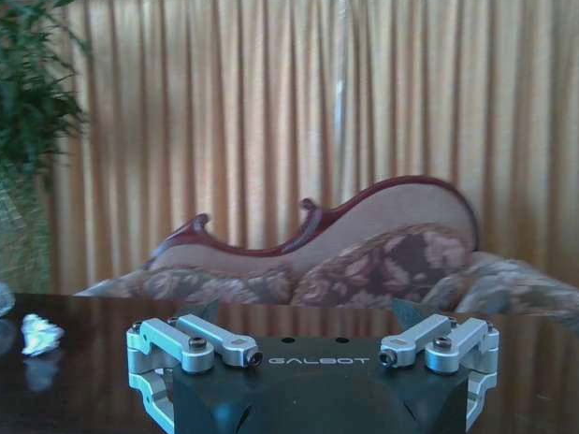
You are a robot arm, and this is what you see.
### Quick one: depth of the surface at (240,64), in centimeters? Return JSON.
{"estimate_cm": 236.8}

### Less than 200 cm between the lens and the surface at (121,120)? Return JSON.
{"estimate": false}

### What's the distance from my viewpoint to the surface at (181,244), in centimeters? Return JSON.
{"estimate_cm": 191.7}

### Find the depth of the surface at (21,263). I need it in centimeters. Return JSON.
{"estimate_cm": 195.7}

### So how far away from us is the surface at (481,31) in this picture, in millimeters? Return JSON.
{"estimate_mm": 2161}

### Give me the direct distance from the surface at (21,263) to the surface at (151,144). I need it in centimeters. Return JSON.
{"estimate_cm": 105.6}

